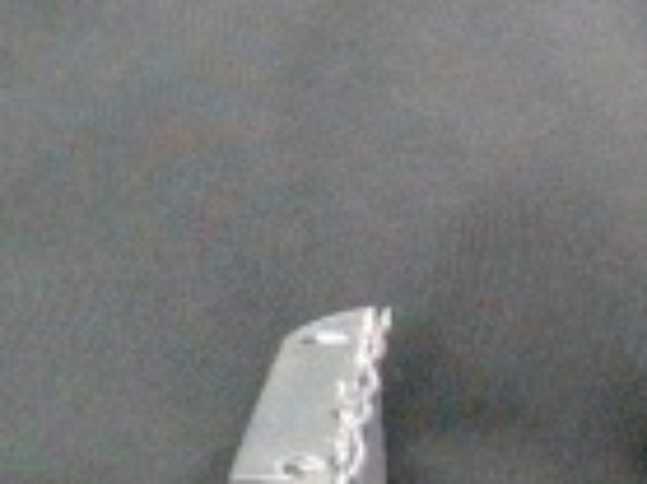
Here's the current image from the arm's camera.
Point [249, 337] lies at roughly 5.2 inches from the camera.
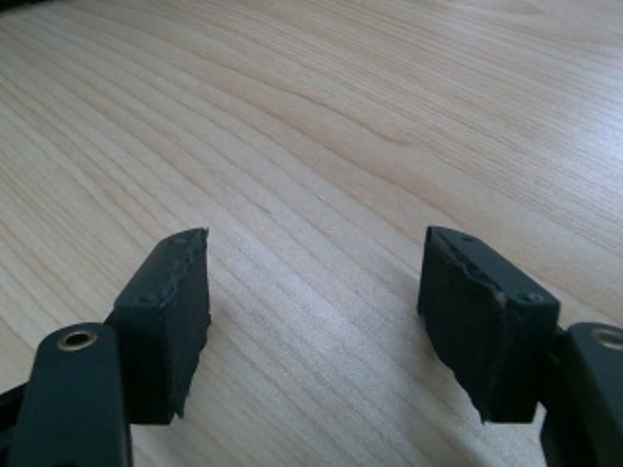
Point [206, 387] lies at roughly 4.0 inches from the camera.
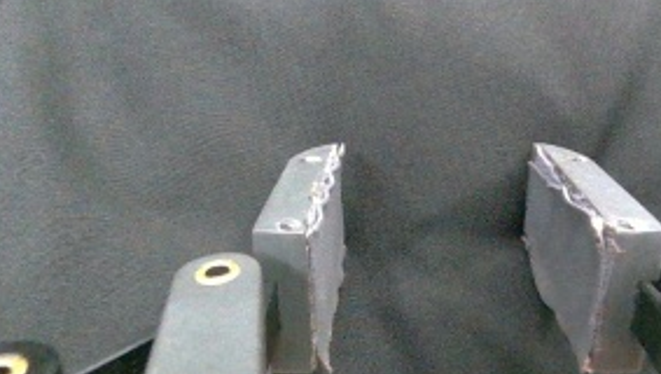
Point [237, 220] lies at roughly 4.1 inches from the camera.
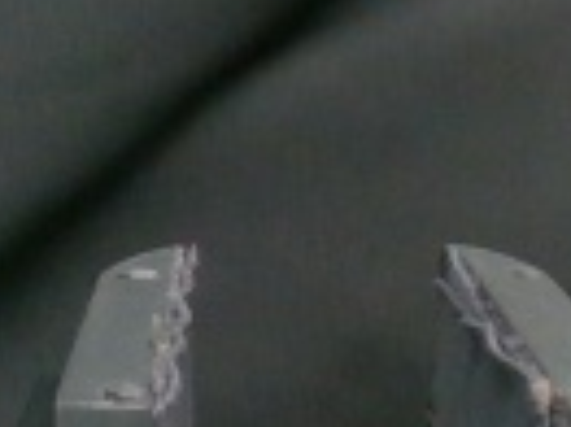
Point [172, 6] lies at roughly 6.4 inches from the camera.
